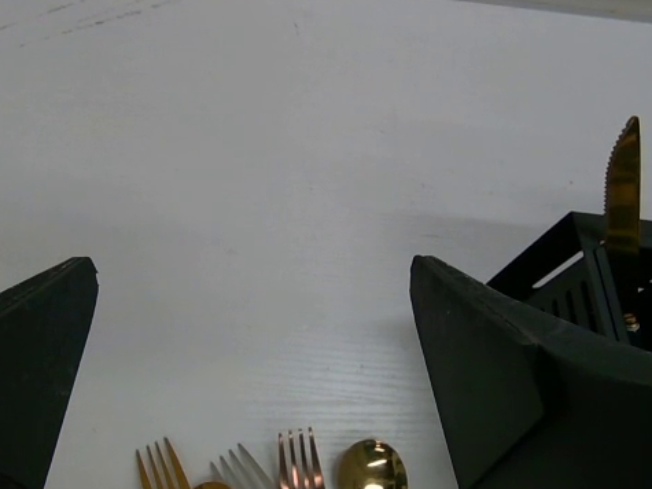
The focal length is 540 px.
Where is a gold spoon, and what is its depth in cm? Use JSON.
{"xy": [372, 482], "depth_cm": 28.8}
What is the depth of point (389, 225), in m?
0.394
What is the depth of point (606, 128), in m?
0.468
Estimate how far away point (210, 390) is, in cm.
32.2
